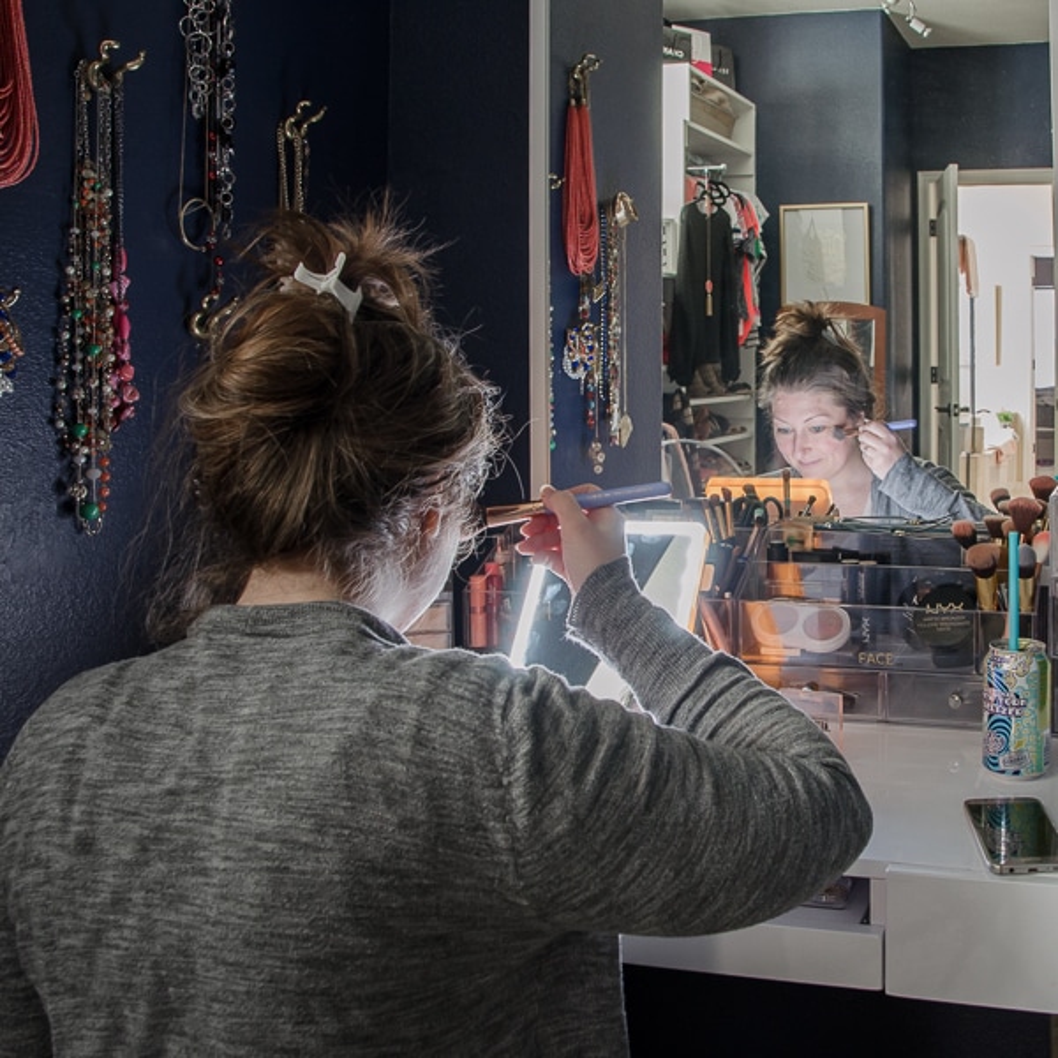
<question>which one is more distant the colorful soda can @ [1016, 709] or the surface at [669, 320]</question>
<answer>the surface at [669, 320]</answer>
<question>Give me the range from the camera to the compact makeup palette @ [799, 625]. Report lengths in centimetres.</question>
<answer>214 cm</answer>
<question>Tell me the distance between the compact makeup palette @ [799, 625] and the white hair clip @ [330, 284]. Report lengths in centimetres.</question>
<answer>85 cm</answer>
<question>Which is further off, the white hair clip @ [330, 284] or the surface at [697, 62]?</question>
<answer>the surface at [697, 62]</answer>
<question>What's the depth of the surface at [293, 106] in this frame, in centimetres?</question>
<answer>217 cm</answer>
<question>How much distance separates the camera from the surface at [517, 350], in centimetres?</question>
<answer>232 cm</answer>
